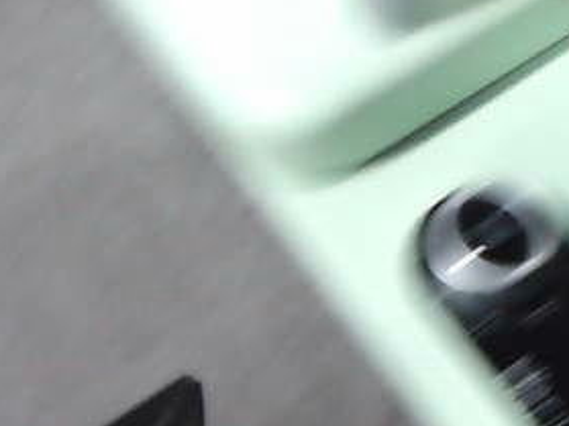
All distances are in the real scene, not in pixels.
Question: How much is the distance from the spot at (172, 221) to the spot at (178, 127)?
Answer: 4.2 cm

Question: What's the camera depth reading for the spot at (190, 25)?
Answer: 28.9 cm

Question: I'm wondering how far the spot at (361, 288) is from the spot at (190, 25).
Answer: 9.7 cm

